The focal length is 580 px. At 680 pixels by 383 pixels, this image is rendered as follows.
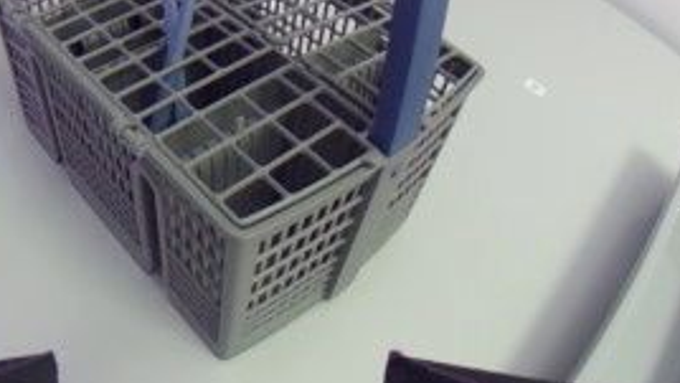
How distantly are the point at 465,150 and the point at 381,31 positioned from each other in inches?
6.37

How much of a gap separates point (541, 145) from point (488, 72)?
0.271 feet

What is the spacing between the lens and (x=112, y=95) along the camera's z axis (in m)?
0.20

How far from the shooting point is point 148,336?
0.884 feet

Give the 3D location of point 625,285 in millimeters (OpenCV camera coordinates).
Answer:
(164, 50, 296)

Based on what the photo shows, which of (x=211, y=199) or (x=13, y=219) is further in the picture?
(x=13, y=219)

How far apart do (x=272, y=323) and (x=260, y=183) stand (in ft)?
0.33

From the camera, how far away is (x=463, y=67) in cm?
26.0

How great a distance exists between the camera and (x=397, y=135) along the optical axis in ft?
0.66

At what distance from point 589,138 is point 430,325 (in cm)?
23.6

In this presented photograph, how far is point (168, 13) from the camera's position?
21.5 centimetres

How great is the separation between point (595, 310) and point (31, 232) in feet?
1.12

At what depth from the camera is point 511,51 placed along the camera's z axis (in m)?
0.49

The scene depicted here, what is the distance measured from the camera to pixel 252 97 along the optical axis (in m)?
0.22

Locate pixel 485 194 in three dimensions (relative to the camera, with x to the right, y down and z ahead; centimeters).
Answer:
(9.8, 0.1, 37.7)

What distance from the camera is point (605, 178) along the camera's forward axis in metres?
0.41

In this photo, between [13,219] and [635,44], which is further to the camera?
[635,44]

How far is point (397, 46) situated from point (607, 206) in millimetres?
289

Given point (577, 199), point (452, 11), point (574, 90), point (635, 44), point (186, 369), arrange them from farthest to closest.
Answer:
point (635, 44) → point (452, 11) → point (574, 90) → point (577, 199) → point (186, 369)

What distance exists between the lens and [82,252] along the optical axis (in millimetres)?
290

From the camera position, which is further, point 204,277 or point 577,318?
point 577,318

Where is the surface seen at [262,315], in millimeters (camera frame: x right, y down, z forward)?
(-34, 56, 252)

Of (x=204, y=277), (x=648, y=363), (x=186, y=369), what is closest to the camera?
(x=204, y=277)
